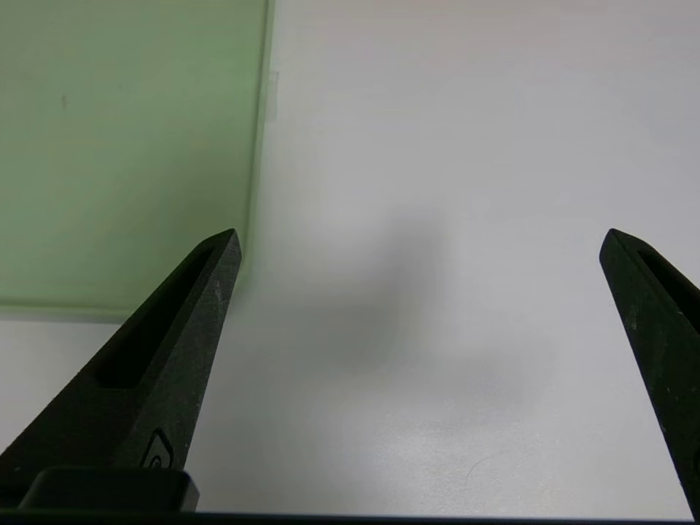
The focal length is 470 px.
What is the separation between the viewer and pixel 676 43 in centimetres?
27.8

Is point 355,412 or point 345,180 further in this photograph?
point 345,180

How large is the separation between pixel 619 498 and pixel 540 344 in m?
0.083

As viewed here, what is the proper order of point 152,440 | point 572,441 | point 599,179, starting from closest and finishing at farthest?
point 152,440 → point 572,441 → point 599,179

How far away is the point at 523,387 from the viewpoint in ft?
0.769

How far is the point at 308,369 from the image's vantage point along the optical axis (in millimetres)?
236

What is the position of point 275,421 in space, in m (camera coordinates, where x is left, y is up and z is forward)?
(0.035, -0.077, 0.231)

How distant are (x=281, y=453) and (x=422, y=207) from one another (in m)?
0.143

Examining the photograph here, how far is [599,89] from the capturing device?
27.0 cm

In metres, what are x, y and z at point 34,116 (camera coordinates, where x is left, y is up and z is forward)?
(0.166, 0.077, 0.258)

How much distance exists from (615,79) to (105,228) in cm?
29.8

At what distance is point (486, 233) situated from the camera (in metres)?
0.251

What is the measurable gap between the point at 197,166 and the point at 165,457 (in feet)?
0.658

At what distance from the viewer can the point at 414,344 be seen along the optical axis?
9.39 inches

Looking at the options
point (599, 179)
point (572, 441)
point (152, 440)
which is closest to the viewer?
point (152, 440)

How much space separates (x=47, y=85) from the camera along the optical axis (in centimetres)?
26.2

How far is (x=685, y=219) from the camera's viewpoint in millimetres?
254

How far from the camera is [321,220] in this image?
0.826 ft

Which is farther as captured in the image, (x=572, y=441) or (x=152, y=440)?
(x=572, y=441)

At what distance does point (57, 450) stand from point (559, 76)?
0.296 metres

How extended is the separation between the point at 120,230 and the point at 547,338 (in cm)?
22.6

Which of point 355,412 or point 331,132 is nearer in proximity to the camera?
point 355,412

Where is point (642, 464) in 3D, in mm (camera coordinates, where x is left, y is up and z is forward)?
(-147, -102, 227)
